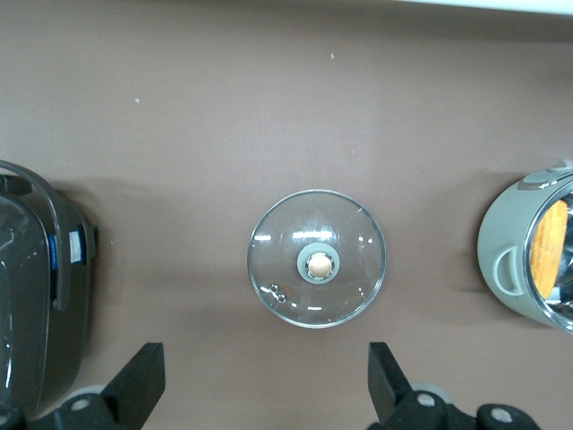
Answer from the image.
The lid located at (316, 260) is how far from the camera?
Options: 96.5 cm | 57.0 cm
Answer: 57.0 cm
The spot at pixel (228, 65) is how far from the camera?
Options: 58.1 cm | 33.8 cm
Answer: 58.1 cm
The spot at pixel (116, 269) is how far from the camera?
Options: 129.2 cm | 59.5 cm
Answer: 59.5 cm
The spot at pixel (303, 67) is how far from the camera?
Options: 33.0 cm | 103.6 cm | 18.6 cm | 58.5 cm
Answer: 58.5 cm
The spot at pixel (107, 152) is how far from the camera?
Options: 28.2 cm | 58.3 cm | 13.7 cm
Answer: 58.3 cm
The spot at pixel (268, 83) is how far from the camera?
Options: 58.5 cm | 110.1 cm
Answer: 58.5 cm
